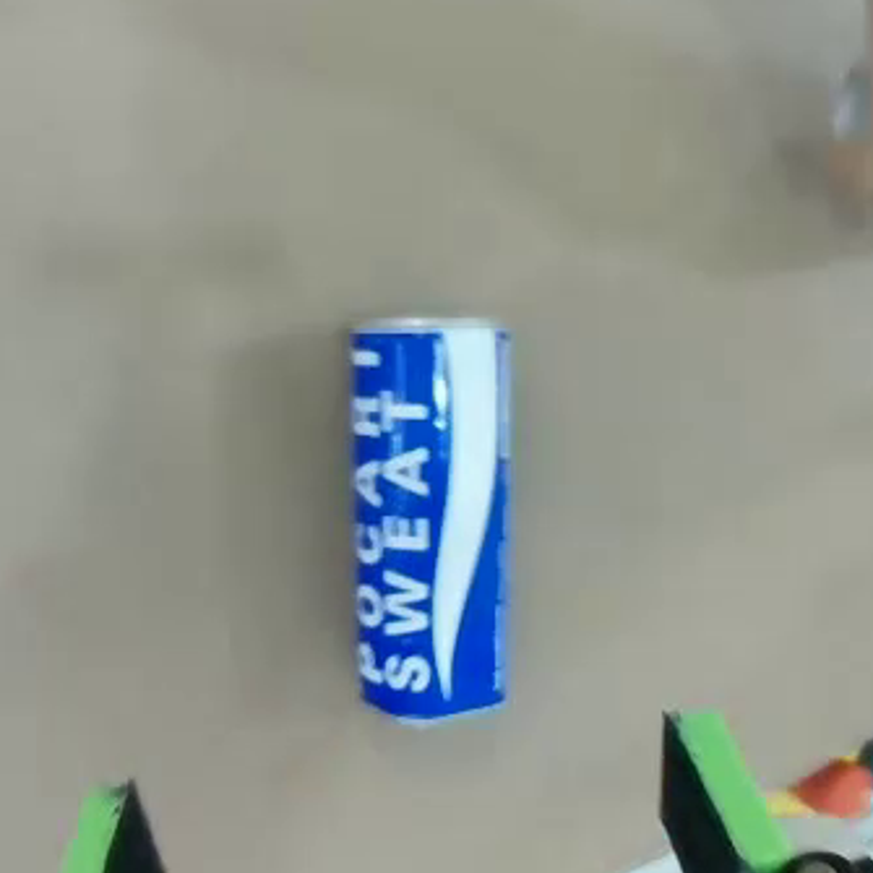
How wide is the blue can @ column 428, row 517, so I know how far to open the claw?
5.2 cm

The blue can @ column 428, row 517 — how long is it?
13.1 cm

Looking at this photo, what's the depth of the blue can @ column 428, row 517?
29.7 cm

